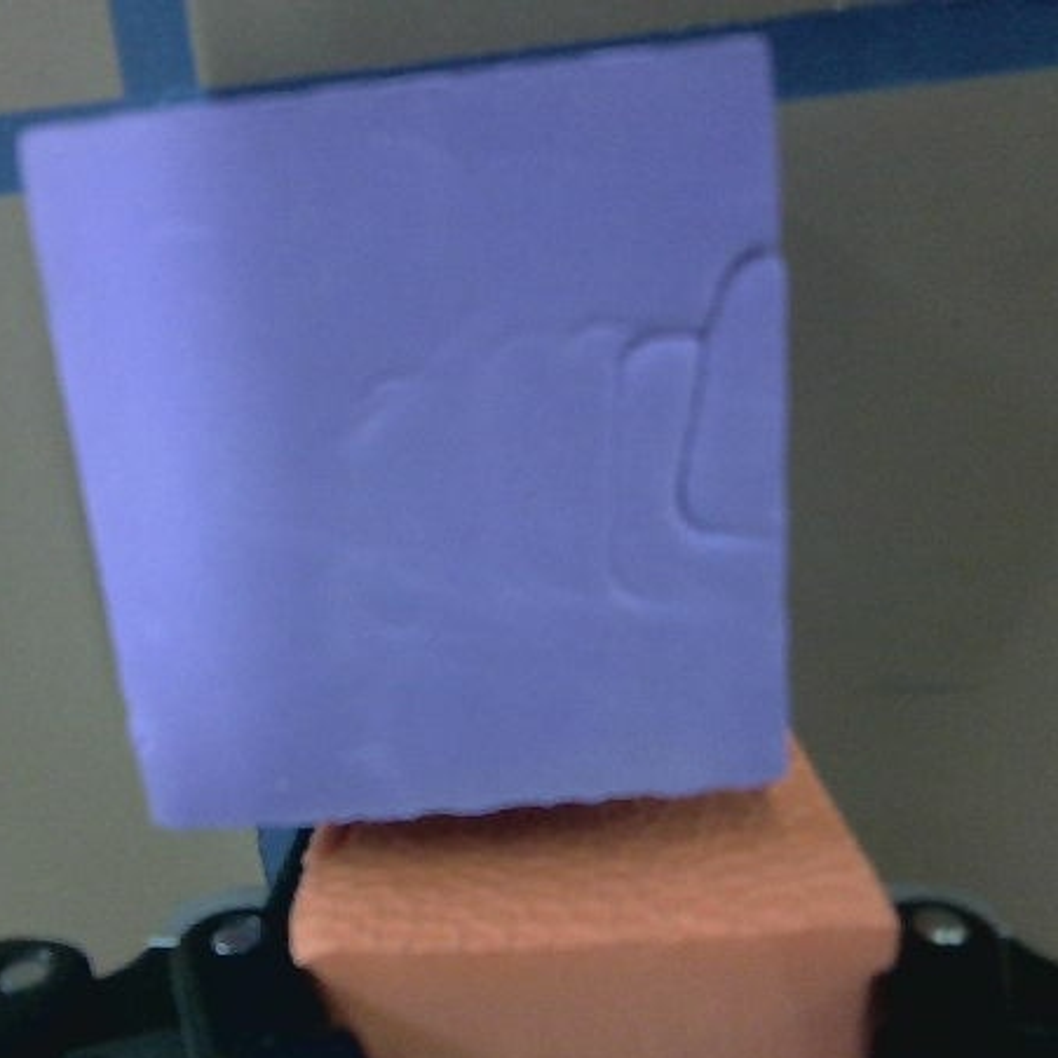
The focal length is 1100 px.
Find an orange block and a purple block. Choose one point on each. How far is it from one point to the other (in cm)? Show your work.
Orange block: at (646, 962), depth ≈ 10.1 cm
Purple block: at (423, 346), depth ≈ 8.8 cm
Gap in the image plane ≈ 5.8 cm
Depth gap = 10.1 - 8.8 = 1.3 cm
Straight-line distance = sqrt(gap in the image plane^2 + depth gap^2) = sqrt(5.8^2 + 1.3^2) = 5.9 cm
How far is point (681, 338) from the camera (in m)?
0.087
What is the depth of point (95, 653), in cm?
16.2
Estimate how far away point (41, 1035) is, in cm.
9.3
